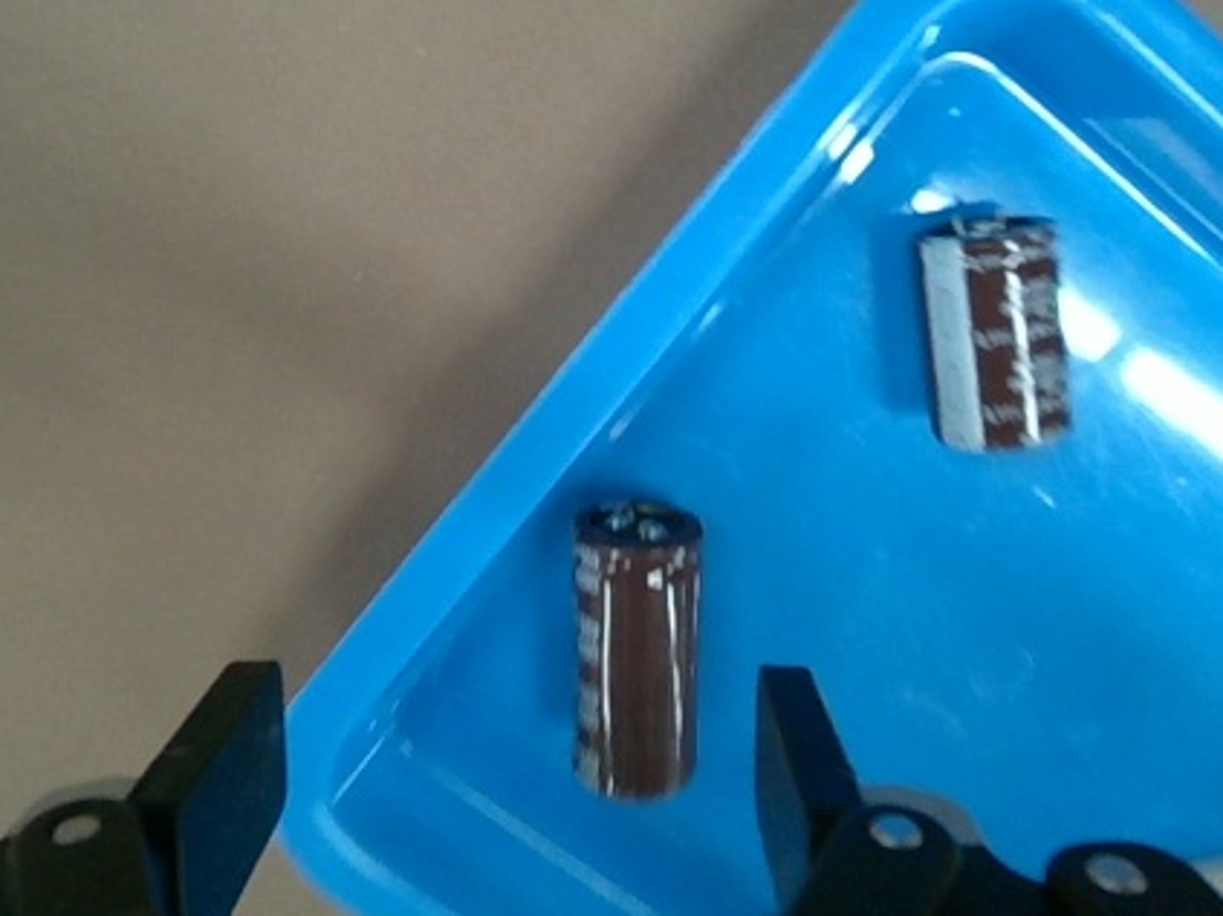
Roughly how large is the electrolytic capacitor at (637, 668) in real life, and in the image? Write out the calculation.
Actual span ≈ 6.7 cm
Edges: (637, 501), (637, 801)
Apparent span = 801 − 501 = 300 px
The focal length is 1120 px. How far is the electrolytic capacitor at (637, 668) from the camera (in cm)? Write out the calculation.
Distance = focal length × actual span ÷ apparent span = 1120 × 6.7 ÷ 300 = 25.0 cm
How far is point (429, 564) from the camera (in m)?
0.235
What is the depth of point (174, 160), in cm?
25.0
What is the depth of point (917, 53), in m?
0.226
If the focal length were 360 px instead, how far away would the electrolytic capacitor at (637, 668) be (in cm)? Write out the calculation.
Distance = focal length × actual span ÷ apparent span = 360 × 6.7 ÷ 300 = 8.0 cm
